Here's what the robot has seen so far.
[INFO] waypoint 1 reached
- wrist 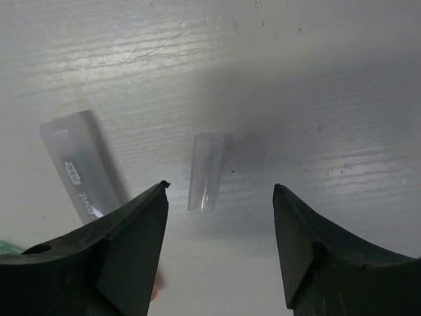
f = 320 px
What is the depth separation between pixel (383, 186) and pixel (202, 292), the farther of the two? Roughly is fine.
4 centimetres.
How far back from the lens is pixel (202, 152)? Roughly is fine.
17 centimetres.
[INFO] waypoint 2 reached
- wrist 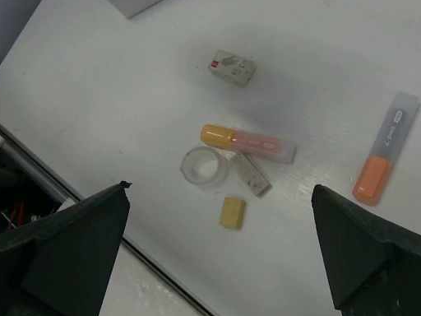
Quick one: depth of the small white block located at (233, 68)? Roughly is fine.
40 centimetres.
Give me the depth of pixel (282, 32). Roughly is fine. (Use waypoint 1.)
14 centimetres.
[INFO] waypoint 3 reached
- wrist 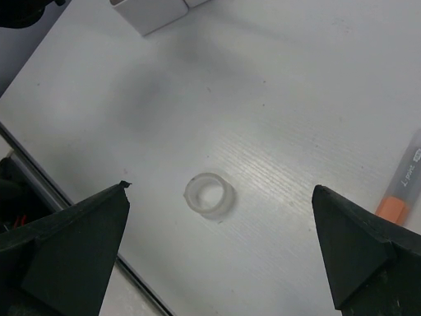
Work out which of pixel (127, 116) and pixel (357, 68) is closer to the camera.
Pixel (357, 68).
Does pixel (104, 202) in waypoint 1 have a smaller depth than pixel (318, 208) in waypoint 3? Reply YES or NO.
NO.
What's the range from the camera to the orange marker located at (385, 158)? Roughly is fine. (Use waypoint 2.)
30 centimetres.
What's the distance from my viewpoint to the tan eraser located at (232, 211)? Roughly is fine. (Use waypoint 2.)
36 centimetres.
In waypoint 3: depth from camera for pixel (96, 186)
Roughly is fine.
47 centimetres.
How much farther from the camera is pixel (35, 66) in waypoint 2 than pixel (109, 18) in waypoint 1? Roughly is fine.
46 centimetres.
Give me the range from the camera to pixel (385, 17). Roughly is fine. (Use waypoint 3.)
35 centimetres.
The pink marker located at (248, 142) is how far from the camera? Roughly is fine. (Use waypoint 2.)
37 centimetres.
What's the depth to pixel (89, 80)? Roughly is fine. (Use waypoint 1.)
16 centimetres.
